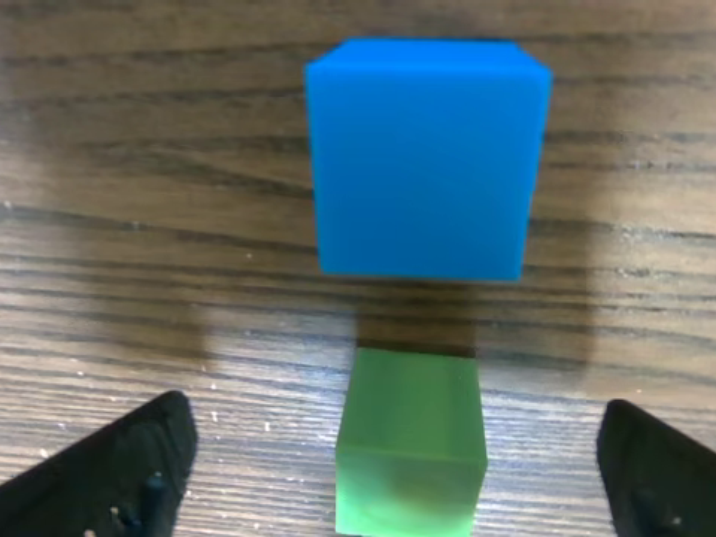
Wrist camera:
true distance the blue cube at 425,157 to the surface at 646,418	0.064 m.
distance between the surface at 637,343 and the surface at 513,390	0.027 m.
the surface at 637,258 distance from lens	0.086 m.
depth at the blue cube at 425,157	0.055 m.
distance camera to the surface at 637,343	0.095 m.
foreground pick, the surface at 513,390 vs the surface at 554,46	The surface at 554,46.
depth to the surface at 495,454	0.116 m.
